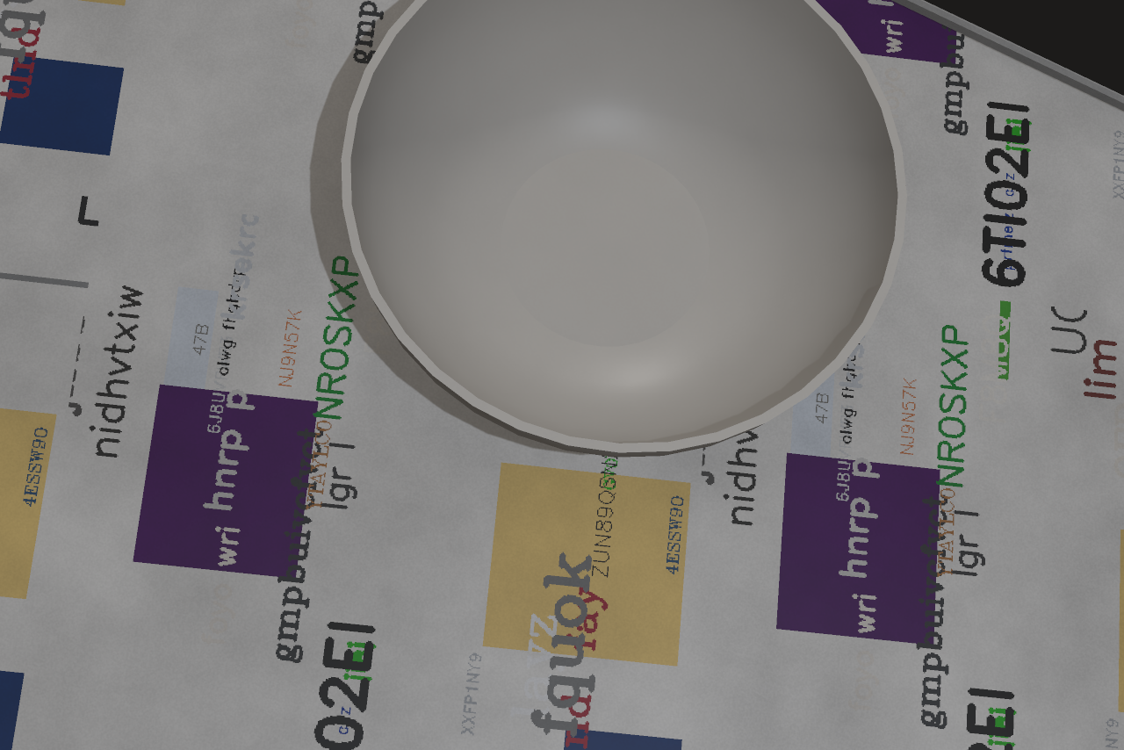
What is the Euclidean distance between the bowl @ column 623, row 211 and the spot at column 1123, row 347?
Somewhere around 18.5 cm.

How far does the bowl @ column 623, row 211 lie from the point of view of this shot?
It's 74.2 cm away.

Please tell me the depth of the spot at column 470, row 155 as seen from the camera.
Somewhere near 73.5 cm.

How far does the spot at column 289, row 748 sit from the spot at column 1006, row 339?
About 28.9 cm, straight-line.

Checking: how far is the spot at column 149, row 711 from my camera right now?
Estimated at 68.3 cm.

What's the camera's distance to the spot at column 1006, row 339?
Estimated at 74.5 cm.

